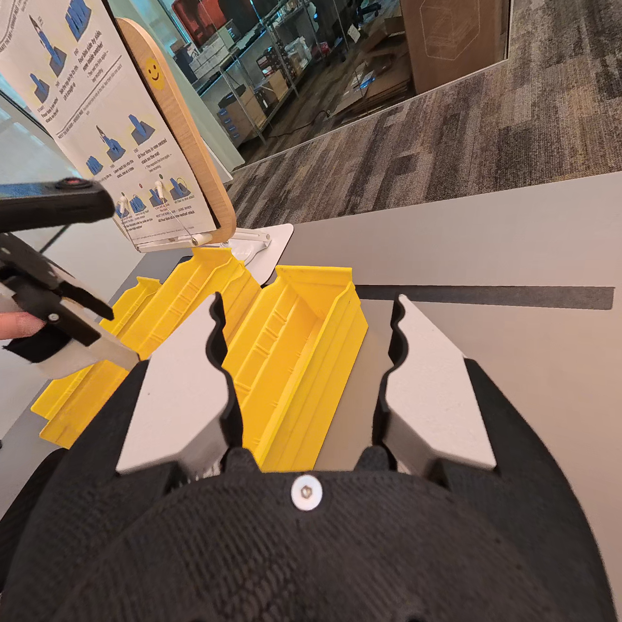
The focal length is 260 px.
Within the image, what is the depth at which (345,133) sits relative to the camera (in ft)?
7.87

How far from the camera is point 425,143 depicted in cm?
172.4

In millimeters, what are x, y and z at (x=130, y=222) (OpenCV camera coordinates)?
(-325, -160, 471)

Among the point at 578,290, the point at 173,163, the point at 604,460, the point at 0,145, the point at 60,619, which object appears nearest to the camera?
the point at 60,619

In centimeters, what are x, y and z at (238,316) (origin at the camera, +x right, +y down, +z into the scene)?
(-10.2, 0.7, 36.8)

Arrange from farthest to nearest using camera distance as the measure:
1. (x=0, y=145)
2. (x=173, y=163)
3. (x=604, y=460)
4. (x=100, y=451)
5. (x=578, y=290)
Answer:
(x=0, y=145)
(x=173, y=163)
(x=578, y=290)
(x=604, y=460)
(x=100, y=451)

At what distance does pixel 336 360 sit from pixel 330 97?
13.047 feet

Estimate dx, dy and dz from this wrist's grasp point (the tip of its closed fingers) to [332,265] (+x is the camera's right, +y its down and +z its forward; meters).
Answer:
(0.037, -0.061, 0.272)

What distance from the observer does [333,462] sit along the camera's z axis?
26.5cm

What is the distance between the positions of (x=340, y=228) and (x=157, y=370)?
432 mm

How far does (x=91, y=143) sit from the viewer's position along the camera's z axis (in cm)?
38.6

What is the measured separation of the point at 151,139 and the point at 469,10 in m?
2.44

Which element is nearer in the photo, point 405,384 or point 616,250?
point 405,384

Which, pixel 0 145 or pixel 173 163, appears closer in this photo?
pixel 173 163

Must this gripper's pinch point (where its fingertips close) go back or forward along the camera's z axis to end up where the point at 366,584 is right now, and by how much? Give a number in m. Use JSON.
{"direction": "back", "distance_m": 0.113}

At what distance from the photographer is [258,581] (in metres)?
0.04

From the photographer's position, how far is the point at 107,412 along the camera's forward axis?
0.07 m

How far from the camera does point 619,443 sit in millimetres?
183

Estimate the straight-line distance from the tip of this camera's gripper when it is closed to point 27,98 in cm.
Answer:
58.0

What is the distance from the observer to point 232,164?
3.50 metres

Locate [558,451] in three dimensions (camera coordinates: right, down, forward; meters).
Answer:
(0.185, 0.105, 0.196)

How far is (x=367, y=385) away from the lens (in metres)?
0.29

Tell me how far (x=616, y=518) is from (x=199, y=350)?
0.901 feet

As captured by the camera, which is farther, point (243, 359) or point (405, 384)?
point (243, 359)

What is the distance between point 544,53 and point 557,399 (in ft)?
8.22

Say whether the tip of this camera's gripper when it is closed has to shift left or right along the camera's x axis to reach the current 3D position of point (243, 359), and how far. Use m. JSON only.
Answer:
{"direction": "left", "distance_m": 0.073}

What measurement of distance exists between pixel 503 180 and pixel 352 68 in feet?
11.00
